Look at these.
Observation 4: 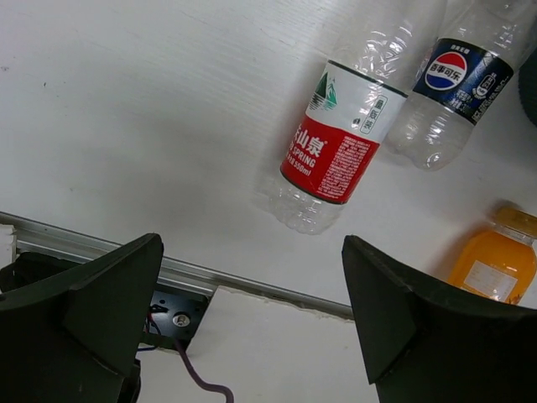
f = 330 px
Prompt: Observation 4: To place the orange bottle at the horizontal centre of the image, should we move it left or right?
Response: Left

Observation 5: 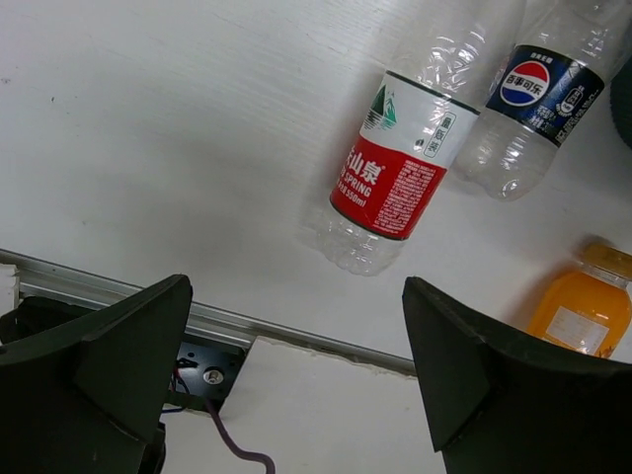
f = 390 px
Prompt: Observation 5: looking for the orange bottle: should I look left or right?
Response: Right

